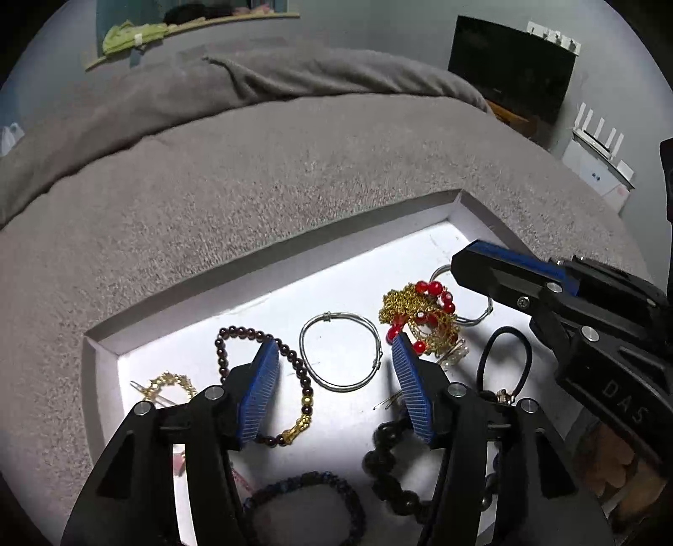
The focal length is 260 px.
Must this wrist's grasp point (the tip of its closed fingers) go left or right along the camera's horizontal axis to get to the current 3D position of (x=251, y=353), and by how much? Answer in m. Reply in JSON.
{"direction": "left", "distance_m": 0.048}

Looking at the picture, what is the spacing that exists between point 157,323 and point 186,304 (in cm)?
2.4

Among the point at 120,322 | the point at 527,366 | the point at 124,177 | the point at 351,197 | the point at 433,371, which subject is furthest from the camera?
the point at 124,177

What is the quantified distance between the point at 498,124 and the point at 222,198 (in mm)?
663

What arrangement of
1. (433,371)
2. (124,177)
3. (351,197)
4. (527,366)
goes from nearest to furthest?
1. (433,371)
2. (527,366)
3. (351,197)
4. (124,177)

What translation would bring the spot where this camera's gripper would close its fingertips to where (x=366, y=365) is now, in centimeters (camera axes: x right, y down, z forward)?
(1.6, 1.3, 0.6)

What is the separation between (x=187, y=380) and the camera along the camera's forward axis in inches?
4.79

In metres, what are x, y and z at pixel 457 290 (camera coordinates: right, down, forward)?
(0.083, 0.009, 0.165)

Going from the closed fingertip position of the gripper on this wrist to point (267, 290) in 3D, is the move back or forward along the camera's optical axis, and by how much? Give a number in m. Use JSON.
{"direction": "forward", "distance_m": 0.026}

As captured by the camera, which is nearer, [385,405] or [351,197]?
[385,405]

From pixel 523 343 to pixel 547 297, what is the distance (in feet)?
0.322

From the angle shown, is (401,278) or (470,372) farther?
(401,278)

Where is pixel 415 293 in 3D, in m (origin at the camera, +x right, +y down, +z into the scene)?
(0.050, 0.010, 0.159)

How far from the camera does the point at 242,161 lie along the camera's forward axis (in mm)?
262

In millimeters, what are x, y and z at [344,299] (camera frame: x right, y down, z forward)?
(5, 13, 159)

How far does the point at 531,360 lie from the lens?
0.441 ft

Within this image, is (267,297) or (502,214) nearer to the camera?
(267,297)

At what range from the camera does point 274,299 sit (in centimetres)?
15.7

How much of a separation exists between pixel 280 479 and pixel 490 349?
0.470ft

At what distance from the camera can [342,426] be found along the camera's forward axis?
0.380ft

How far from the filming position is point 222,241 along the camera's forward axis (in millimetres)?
185

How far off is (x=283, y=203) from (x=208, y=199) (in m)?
0.078

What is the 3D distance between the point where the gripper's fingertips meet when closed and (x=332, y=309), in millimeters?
29

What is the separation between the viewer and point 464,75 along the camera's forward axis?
1.011 m

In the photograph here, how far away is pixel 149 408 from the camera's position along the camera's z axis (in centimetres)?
6.1

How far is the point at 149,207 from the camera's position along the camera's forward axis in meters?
0.213

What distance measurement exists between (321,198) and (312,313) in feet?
0.369
